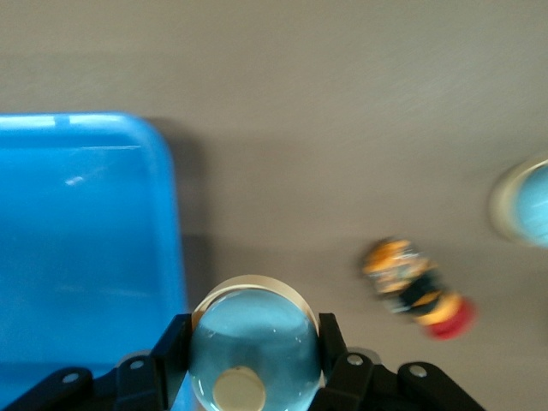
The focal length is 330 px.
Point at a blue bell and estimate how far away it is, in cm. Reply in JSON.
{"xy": [254, 351], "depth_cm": 13.0}
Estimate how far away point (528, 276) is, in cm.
26.1
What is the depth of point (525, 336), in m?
0.274
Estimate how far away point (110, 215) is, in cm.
25.8
